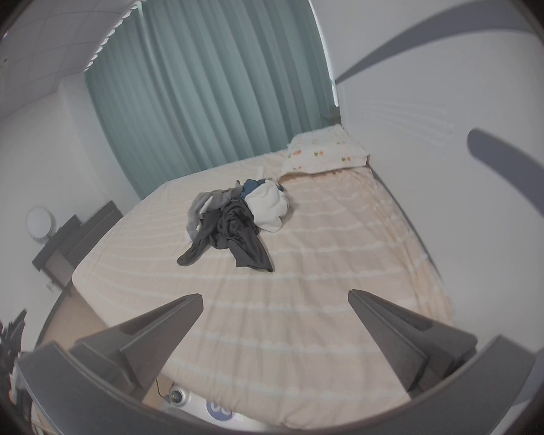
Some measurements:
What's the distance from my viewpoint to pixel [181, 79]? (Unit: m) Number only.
1.25

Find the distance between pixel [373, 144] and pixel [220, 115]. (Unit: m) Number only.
1.56

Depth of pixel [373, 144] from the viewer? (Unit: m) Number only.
0.51

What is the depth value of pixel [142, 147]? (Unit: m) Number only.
1.85

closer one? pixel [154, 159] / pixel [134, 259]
pixel [134, 259]

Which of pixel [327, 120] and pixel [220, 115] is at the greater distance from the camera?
pixel [220, 115]

